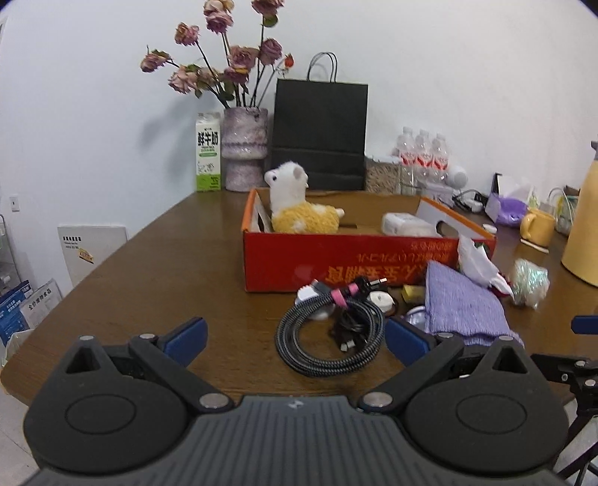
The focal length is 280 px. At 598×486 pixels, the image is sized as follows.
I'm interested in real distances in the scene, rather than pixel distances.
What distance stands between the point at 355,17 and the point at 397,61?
0.197 m

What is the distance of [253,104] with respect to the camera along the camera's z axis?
26.50 inches

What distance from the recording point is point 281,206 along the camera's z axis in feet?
1.369

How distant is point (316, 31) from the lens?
67.0 cm

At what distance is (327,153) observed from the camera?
72.6 cm

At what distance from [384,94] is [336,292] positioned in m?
0.765

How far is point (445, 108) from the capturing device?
0.754 m

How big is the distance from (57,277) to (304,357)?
148.4cm

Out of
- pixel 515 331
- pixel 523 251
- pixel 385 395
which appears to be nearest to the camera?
pixel 385 395

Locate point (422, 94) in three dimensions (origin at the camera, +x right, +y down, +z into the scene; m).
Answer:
(0.410, -0.508, 0.741)

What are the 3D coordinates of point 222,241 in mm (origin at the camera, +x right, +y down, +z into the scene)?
(-120, -14, 441)

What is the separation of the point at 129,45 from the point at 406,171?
104.9 centimetres

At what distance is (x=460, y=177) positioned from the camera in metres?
0.786

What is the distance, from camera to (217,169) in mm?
763

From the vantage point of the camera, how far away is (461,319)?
18.9 centimetres

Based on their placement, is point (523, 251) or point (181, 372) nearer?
point (181, 372)

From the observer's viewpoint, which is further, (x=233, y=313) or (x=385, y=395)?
(x=233, y=313)

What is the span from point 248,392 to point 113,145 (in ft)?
3.313

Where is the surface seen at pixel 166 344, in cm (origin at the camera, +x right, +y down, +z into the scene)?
(-5.2, 3.8, 9.8)

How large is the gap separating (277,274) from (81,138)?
3.471ft

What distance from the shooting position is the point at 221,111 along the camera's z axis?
776mm

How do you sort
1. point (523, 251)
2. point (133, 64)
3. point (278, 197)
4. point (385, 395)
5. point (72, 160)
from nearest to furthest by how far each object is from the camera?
1. point (385, 395)
2. point (278, 197)
3. point (523, 251)
4. point (133, 64)
5. point (72, 160)

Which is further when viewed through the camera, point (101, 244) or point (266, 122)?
point (101, 244)
